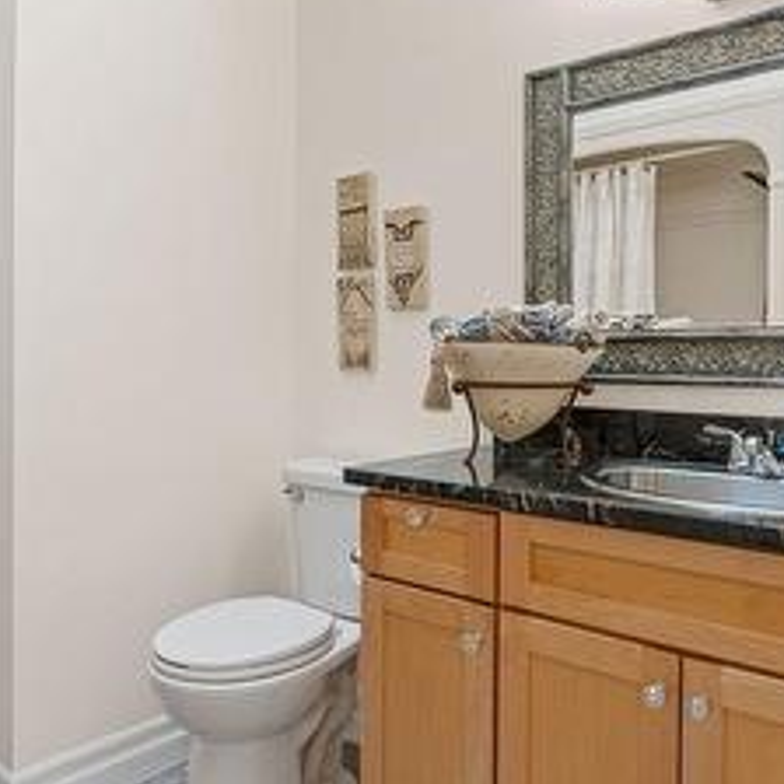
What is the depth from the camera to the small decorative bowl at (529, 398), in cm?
173.4
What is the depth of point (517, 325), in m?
1.730
